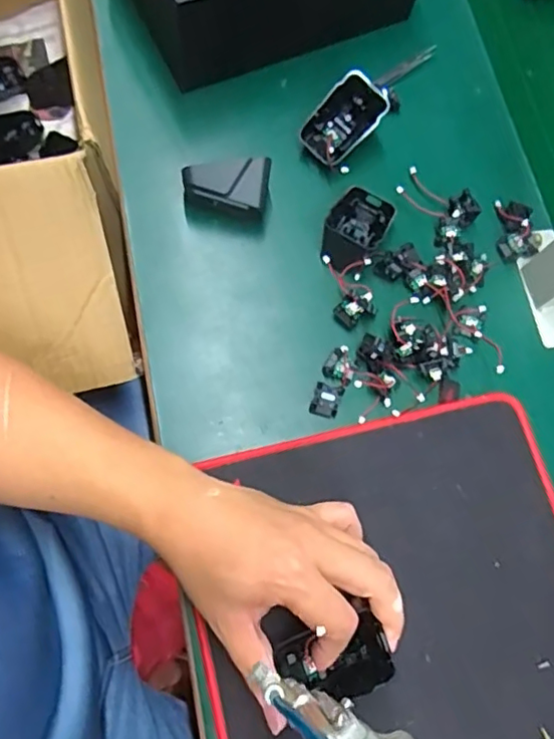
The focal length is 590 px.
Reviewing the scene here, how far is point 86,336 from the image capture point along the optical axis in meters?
0.459

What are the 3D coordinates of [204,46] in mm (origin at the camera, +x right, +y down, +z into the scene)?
(-58, -256, 459)

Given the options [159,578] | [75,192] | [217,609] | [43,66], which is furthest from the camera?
[159,578]

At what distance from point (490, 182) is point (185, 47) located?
27.4 centimetres

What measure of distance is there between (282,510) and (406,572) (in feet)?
0.354

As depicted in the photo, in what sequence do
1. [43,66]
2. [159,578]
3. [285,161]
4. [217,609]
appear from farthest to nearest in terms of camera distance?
1. [159,578]
2. [43,66]
3. [285,161]
4. [217,609]

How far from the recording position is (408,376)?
1.478 feet

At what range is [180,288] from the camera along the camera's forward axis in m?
0.460

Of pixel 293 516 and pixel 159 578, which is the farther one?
pixel 159 578

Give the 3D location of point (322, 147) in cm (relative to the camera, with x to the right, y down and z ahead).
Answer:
(3.8, -18.7, 49.0)

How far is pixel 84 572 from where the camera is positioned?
0.532 meters

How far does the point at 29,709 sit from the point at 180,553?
11.0cm

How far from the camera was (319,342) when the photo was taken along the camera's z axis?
460 millimetres

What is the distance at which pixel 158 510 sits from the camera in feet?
1.178

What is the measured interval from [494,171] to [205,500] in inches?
14.44

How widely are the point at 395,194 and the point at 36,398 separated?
1.043 ft

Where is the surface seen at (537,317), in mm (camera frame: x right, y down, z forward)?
(206, -41, 471)

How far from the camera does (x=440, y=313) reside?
18.23 inches

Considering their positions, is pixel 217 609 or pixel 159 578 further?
pixel 159 578

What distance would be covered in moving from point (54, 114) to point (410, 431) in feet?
1.729

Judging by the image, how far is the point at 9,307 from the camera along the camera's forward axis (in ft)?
1.458

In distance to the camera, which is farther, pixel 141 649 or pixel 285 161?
pixel 141 649

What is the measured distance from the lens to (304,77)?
51.3 cm
